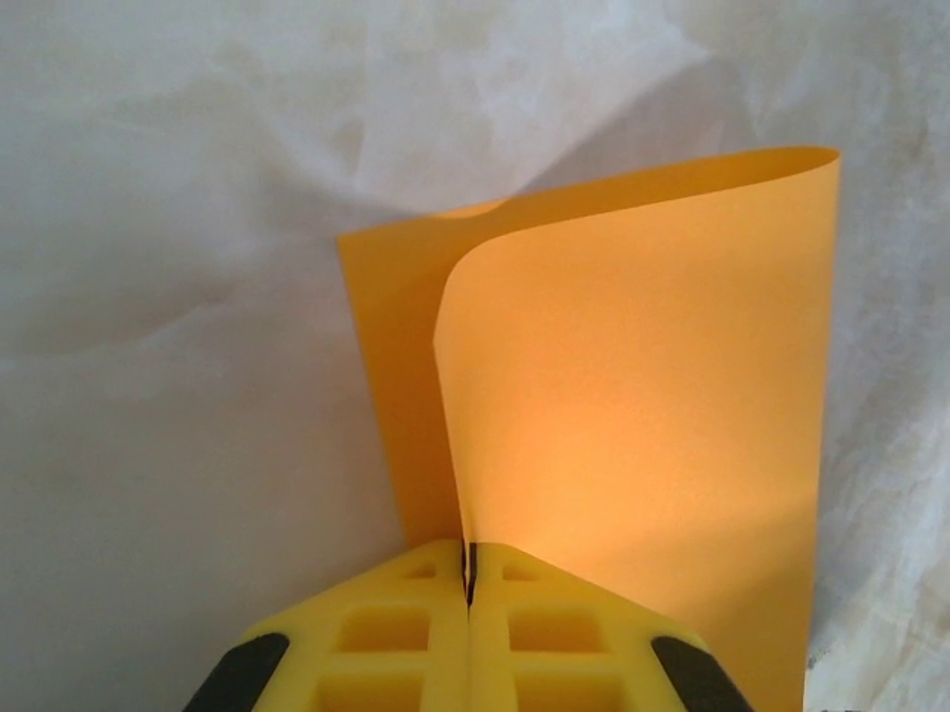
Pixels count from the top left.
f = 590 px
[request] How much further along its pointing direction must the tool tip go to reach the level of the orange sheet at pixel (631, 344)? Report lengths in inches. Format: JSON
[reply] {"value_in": 1.1}
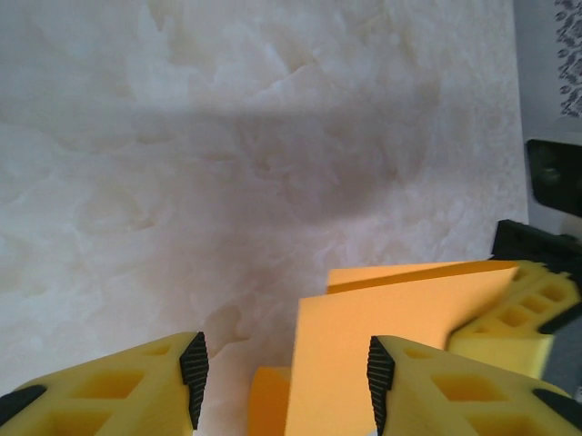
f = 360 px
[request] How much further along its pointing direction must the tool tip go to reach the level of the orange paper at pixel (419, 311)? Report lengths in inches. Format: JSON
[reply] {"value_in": 1.8}
